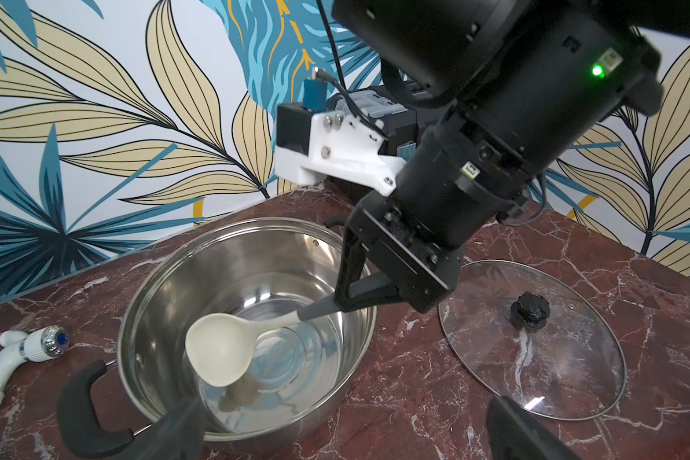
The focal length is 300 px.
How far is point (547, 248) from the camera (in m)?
0.561
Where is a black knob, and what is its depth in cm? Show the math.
Position in the image: (531, 309)
Opposite edges: (523, 327), (536, 295)
Apparent size = √((536 - 523)² + (327 - 295)²) = 35 px
Physical size ≈ 4.5 cm
Depth = focal length × physical size / apparent size = 300 × 4.5 / 35 = 38.6 cm
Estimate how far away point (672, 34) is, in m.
0.107
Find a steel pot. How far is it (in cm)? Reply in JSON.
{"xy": [261, 266], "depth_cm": 43.2}
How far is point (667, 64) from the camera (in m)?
0.483
